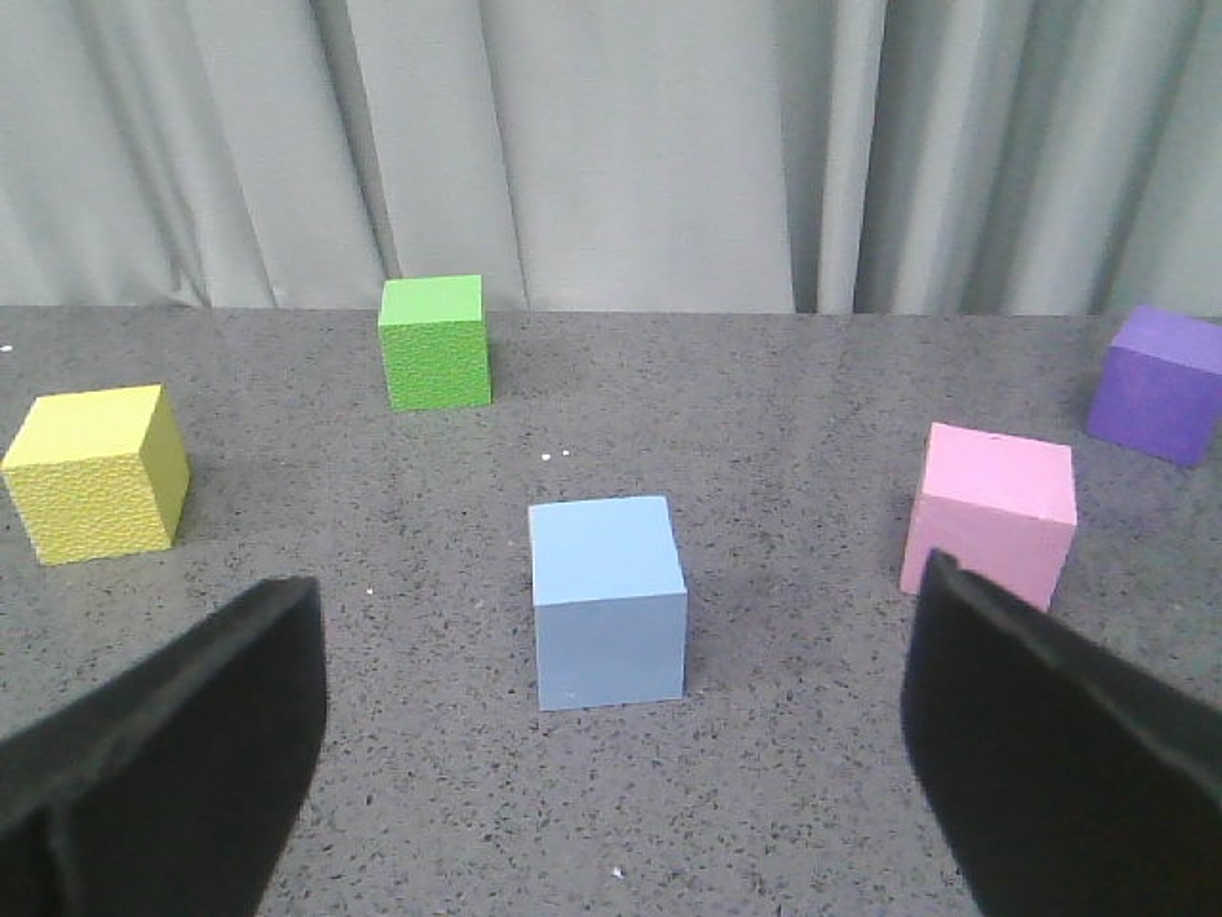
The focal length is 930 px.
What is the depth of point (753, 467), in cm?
52.5
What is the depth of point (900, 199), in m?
0.667
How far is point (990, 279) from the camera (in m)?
0.709
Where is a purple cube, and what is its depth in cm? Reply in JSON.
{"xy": [1159, 390], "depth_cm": 51.3}
